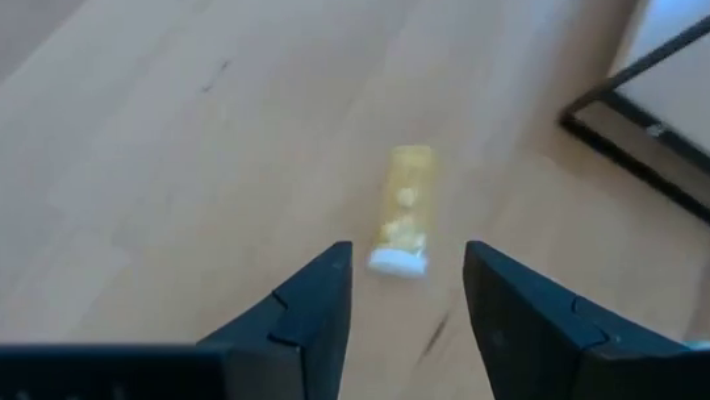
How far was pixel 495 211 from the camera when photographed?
0.773 feet

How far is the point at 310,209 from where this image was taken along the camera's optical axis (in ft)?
0.699

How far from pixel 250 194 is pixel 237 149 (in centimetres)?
2.4

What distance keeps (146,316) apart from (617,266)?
252 mm

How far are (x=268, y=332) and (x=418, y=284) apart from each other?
0.532 ft

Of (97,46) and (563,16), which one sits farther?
(563,16)

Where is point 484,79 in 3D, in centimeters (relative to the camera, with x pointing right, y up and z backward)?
(7.9, 7.3, -25.4)

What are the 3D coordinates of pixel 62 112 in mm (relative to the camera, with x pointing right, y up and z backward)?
(-135, 40, -198)

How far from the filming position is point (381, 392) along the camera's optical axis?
201 millimetres

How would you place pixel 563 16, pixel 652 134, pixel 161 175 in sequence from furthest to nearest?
1. pixel 563 16
2. pixel 652 134
3. pixel 161 175

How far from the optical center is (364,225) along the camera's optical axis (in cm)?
21.7

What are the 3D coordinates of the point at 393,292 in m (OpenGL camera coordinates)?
(0.020, -0.046, -0.213)

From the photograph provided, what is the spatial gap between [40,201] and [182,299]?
0.074 meters

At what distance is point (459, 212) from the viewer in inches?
9.08

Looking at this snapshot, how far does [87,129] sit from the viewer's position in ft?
0.651

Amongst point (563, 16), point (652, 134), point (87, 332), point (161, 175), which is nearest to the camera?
point (87, 332)

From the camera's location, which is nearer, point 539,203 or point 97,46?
point 97,46

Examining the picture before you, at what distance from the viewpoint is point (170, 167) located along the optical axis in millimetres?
203

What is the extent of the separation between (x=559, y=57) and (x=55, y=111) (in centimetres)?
28.5

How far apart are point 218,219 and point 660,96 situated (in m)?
0.241

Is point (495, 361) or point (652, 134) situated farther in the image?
point (652, 134)

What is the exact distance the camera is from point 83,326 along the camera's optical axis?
0.180m

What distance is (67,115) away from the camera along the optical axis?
19.8 centimetres
